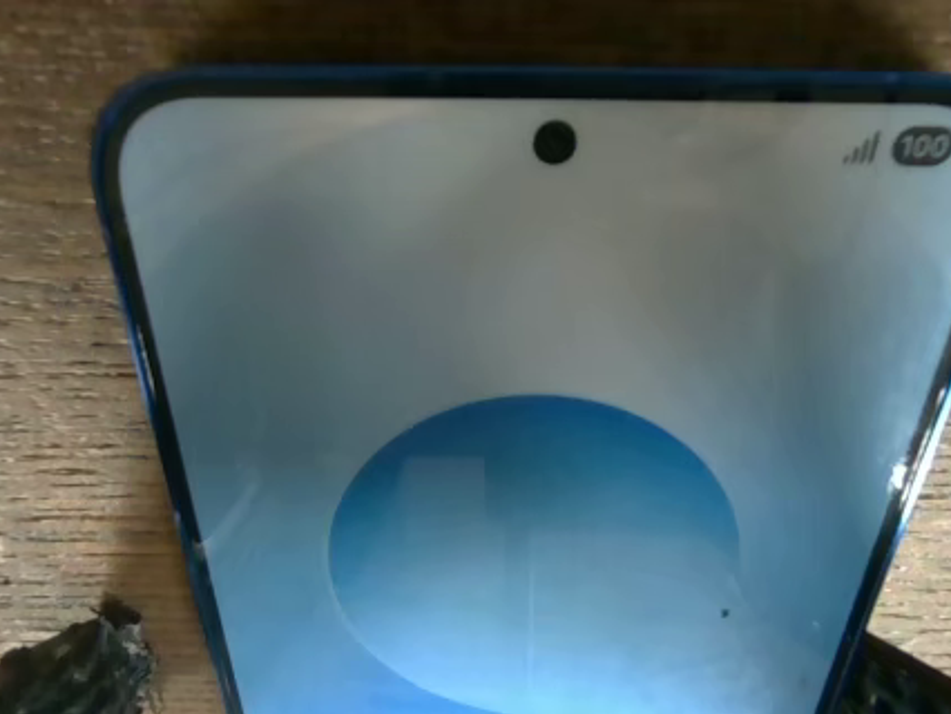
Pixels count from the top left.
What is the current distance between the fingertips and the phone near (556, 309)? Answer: Roughly 5.3 cm.
